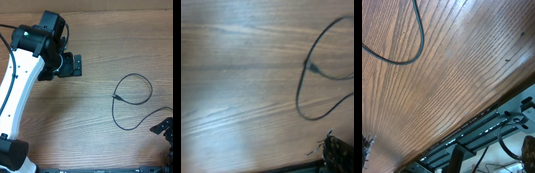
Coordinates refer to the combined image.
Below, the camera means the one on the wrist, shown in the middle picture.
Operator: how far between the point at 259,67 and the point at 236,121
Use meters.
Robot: 0.13m
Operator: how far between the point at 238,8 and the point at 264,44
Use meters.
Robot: 0.08m
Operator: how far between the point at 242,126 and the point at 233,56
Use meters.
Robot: 0.16m
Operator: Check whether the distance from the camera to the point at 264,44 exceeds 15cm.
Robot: Yes
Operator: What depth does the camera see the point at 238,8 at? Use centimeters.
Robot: 27cm
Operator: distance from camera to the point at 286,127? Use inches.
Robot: 16in
